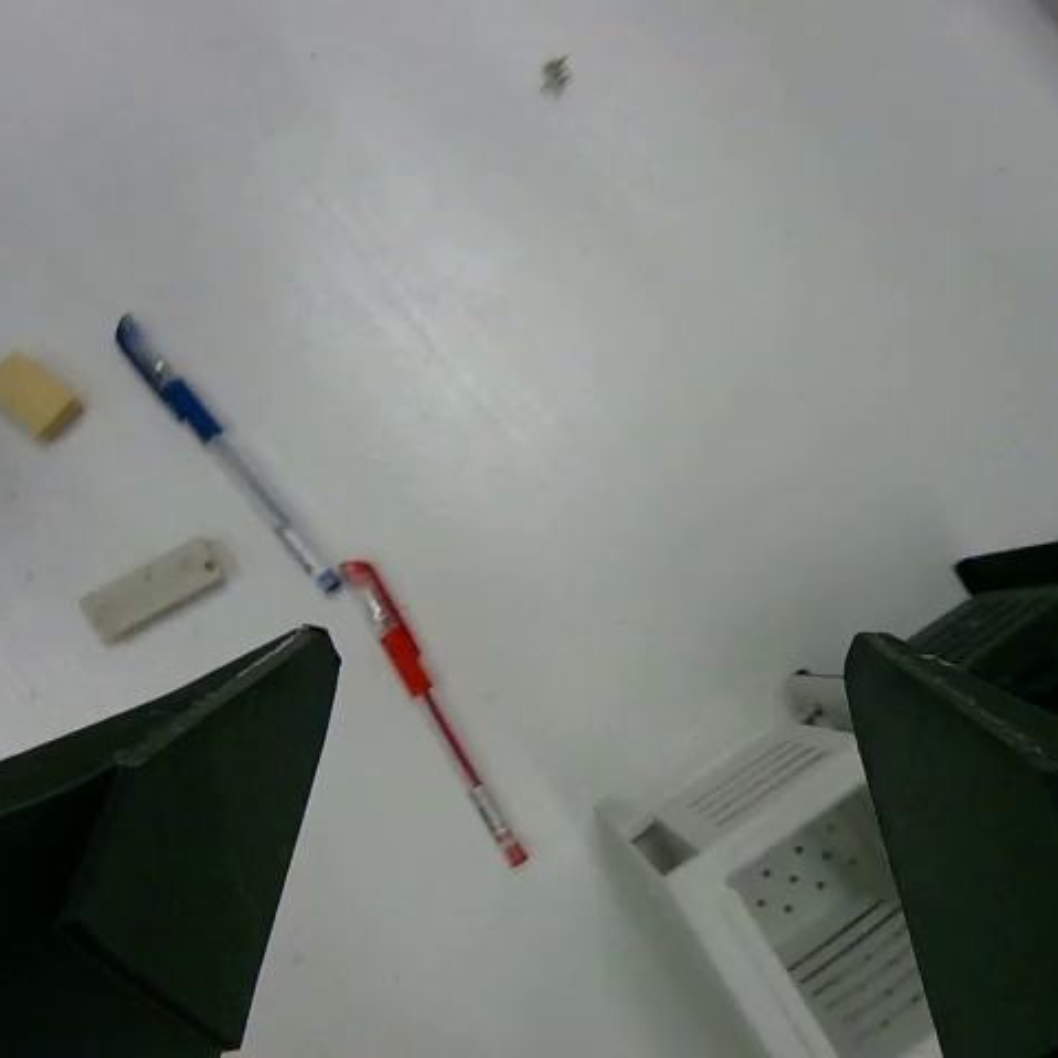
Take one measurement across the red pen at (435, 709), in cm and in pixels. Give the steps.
Real size: about 14.8 cm
Opposite edges: (354, 561), (519, 863)
Apparent size = sqrt((519 - 354)^2 + (863 - 561)^2) = 344 px
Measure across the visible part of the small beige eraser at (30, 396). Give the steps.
Real size: about 2.4 cm
Opposite edges: (11, 420), (49, 374)
Apparent size = sqrt((49 - 11)^2 + (420 - 374)^2) = 60 px
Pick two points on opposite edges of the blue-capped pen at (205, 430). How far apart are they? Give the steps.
Real size: about 15.1 cm
Opposite edges: (120, 325), (337, 591)
Apparent size = sqrt((337 - 120)^2 + (591 - 325)^2) = 343 px
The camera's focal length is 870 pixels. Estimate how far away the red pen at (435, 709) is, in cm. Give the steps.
Depth = focal length * real size / apparent size = 870 * 14.8 / 344 = 37.4 cm
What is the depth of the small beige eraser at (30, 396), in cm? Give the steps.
Depth = focal length * real size / apparent size = 870 * 2.4 / 60 = 34.8 cm
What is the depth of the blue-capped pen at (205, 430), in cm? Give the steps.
Depth = focal length * real size / apparent size = 870 * 15.1 / 343 = 38.3 cm
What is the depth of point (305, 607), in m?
0.375
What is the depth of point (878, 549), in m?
0.422
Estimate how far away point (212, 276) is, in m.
0.391
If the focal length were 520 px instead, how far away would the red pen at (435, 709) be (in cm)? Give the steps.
Depth = focal length * real size / apparent size = 520 * 14.8 / 344 = 22.4 cm
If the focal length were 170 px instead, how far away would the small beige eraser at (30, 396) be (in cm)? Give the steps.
Depth = focal length * real size / apparent size = 170 * 2.4 / 60 = 6.8 cm
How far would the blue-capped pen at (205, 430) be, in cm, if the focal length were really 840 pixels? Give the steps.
Depth = focal length * real size / apparent size = 840 * 15.1 / 343 = 37.0 cm
